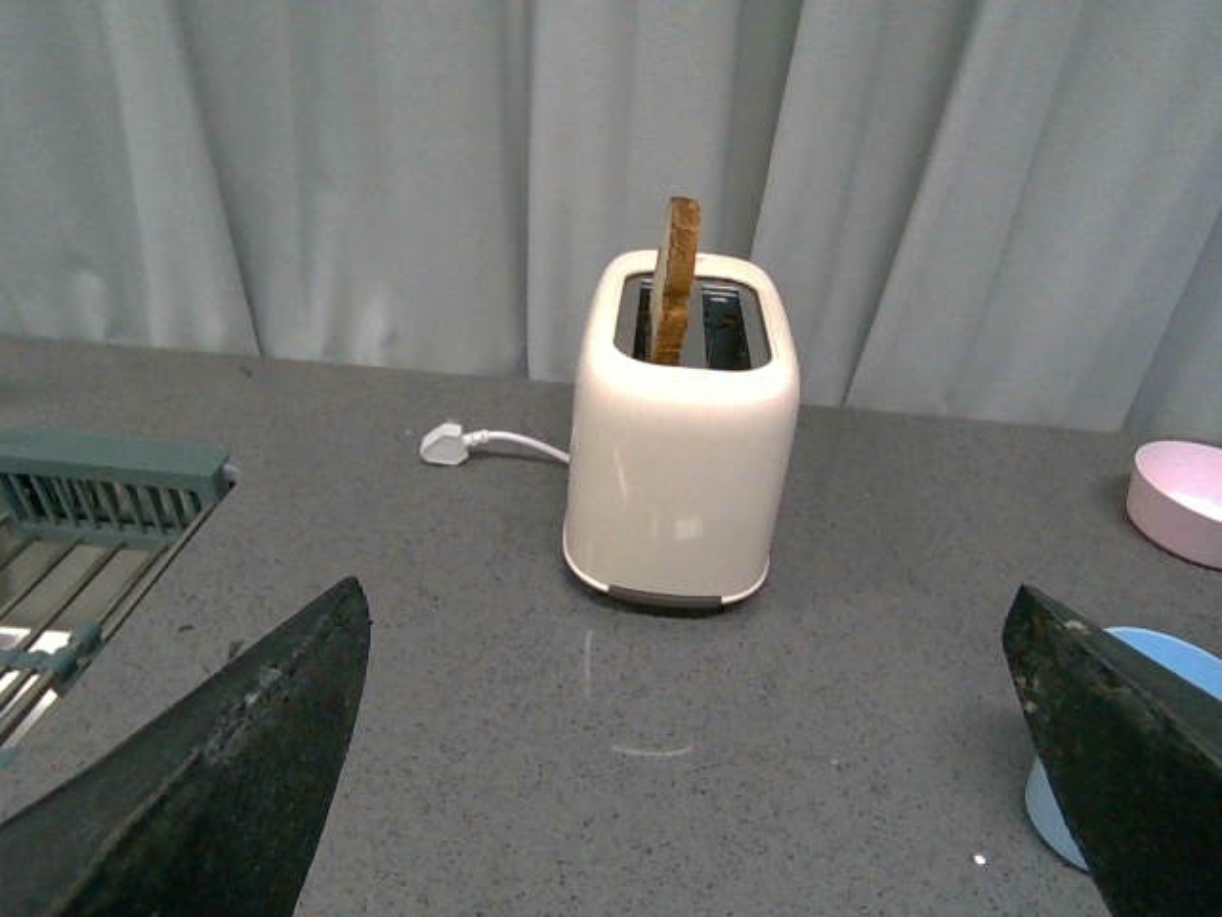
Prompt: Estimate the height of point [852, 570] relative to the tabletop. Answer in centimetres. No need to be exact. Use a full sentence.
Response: Measured up from the tabletop, point [852, 570] is at 0 centimetres.

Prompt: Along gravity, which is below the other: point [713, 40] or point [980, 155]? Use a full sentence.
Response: The one that's lower is point [980, 155].

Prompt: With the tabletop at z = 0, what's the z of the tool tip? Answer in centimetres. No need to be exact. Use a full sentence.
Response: To bring its tips level with the tabletop, the hand must descend 27 centimetres.

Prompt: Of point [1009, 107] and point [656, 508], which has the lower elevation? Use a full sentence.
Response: Of point [1009, 107] and point [656, 508], point [656, 508] is lower.

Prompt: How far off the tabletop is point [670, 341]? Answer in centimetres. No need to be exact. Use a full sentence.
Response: Point [670, 341] is 18 centimetres above the tabletop.

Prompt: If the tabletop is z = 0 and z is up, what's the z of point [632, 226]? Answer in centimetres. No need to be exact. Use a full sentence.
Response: Measured up from the tabletop, point [632, 226] is at 16 centimetres.

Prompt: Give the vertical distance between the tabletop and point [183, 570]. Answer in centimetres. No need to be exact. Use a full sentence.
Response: Point [183, 570] is 0 centimetres above the tabletop.

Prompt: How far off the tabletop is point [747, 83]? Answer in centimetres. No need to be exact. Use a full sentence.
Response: Point [747, 83] is 27 centimetres above the tabletop.

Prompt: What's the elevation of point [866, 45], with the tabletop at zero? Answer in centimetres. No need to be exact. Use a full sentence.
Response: Point [866, 45] is 31 centimetres above the tabletop.

